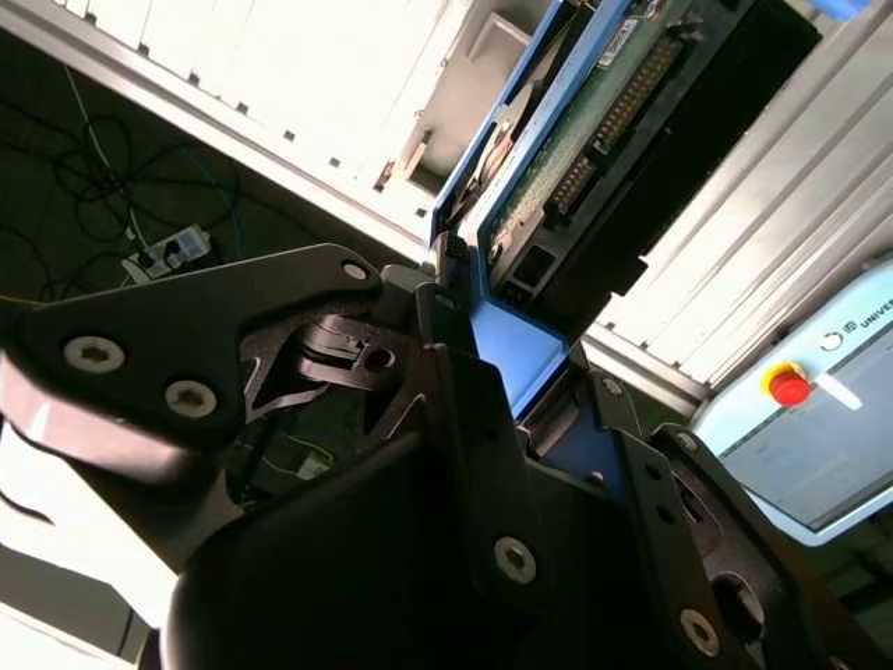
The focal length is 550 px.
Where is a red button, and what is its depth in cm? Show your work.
Pixel: (789, 387)
Endpoints: (777, 376), (802, 401)
Apparent size = √((802 - 777)² + (401 - 376)²) = 35 px
Physical size ≈ 3.1 cm
Distance = focal length · physical size / apparent size = 550 · 3.1 / 35 = 48.7 cm
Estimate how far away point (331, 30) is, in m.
0.394
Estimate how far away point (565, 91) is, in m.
0.144
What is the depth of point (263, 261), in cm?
9.9
